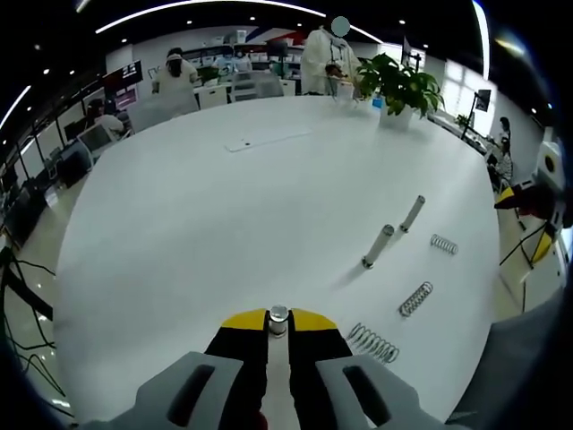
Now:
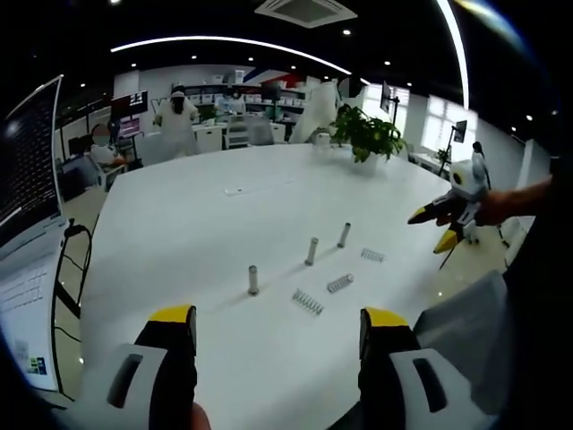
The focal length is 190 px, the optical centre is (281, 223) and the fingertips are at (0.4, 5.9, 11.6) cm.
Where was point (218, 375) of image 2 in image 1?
out of view
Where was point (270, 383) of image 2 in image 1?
out of view
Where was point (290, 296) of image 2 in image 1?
[347, 333]
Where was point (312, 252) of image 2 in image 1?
[379, 247]
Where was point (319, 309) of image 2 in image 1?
[389, 354]
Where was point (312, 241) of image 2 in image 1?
[384, 231]
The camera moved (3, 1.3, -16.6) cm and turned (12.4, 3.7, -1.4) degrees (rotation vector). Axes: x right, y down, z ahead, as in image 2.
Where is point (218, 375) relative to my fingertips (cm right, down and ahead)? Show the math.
Same point in image 1: out of view, so can't triangulate
Depth by eye ~ 16.8 cm
Right of the camera ~ -7.7 cm
Down from the camera ~ 18.8 cm
From the fingertips = (right, down, depth) - fingertips = (-7.7, 18.8, 16.8) - (0.4, 5.9, 11.6) = (-8.1, 12.9, 5.2) cm
Between the fingers? no
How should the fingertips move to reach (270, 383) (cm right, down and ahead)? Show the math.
Same point in image 1: out of view, so can't triangulate
Depth by eye ~ 16.9 cm
Right of the camera ~ -1.3 cm
Down from the camera ~ 19.6 cm
From the fingertips = (right, down, depth) - fingertips = (-1.3, 19.6, 16.9) - (0.4, 5.9, 11.6) = (-1.7, 13.7, 5.3) cm
Between the fingers? no
